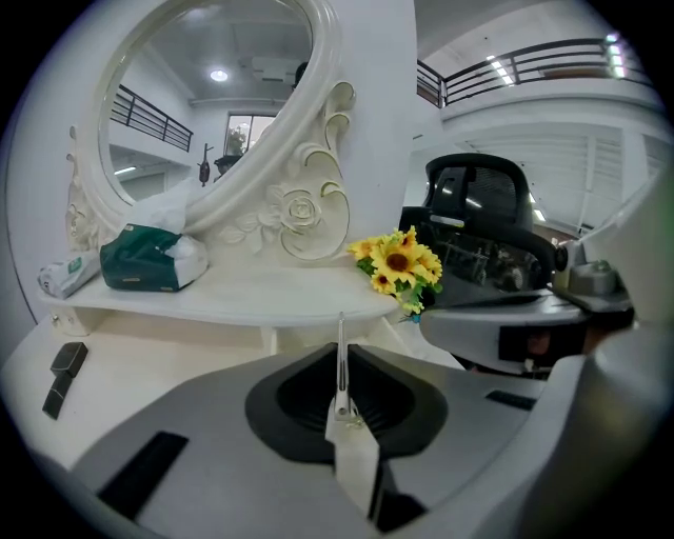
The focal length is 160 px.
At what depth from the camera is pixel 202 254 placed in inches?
7.71

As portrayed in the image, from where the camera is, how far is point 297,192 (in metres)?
0.220

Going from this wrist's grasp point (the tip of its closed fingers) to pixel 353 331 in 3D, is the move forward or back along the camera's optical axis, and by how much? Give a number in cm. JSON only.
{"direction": "forward", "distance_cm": 11.3}

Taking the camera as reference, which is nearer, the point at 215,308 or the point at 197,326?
the point at 215,308

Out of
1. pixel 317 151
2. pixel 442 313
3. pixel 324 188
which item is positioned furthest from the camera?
pixel 324 188

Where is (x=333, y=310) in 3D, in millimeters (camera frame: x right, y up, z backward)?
(-6, -48, -181)

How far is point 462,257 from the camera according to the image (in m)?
0.330

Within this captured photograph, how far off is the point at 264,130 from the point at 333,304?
0.859 feet

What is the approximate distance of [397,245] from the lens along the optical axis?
22.1cm

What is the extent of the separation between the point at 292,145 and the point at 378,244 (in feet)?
0.657

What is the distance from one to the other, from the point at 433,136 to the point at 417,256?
10.052 ft

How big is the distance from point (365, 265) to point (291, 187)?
0.192 meters

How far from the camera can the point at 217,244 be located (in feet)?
0.721

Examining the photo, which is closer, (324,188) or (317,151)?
(317,151)

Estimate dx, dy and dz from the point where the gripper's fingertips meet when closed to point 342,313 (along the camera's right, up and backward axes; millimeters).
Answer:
(-3, 2, -68)

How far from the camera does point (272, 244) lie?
24.7cm

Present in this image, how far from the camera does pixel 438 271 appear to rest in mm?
274

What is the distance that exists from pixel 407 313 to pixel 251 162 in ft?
1.018

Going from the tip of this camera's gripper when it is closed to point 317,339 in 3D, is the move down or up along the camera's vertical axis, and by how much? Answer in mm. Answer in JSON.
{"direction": "down", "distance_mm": 45}

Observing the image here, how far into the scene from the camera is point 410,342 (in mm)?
260

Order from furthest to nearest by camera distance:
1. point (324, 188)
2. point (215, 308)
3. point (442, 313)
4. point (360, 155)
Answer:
point (360, 155) → point (324, 188) → point (215, 308) → point (442, 313)

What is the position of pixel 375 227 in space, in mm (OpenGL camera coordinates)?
(81, 89, -334)

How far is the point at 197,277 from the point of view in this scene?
18.6 cm

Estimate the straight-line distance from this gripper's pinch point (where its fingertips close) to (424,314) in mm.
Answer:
58

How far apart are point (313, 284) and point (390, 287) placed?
11.1cm

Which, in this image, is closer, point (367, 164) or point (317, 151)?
point (317, 151)

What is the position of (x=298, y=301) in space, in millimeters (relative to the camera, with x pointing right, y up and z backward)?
(-49, -40, -189)
